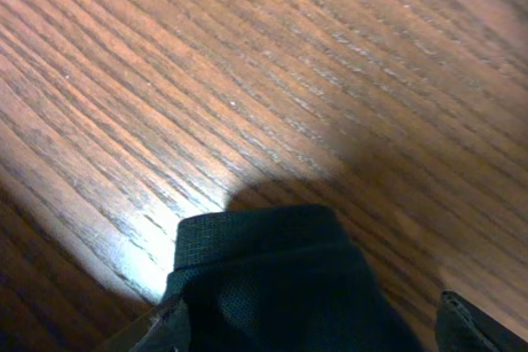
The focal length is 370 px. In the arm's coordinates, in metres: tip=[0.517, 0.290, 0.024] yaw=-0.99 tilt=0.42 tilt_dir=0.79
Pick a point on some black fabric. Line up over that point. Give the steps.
Black fabric: at (299, 331)
Going straight down, the gripper lands at: (312, 311)
Offset right in the image: about -0.004 m
Offset up in the image: about -0.006 m
Image right, in the arm's axes = (cos(yaw), sin(yaw)) = (cos(-0.99), sin(-0.99)) = (0.549, -0.836)
Image up, in the arm's axes = (-sin(yaw), cos(yaw)) = (0.836, 0.549)
Move = offset right * image right + offset up * image up = -0.004 * (0.549, -0.836) + (-0.006) * (0.836, 0.549) = (-0.007, 0.000) m
New position = tip + move = (0.517, 0.290) + (-0.007, 0.000) = (0.510, 0.290) m
Length of the move = sqrt((-0.007)^2 + 0.000^2) = 0.007 m
Lined up before the move (within 0.02 m)? 0.007 < 0.02, so yes
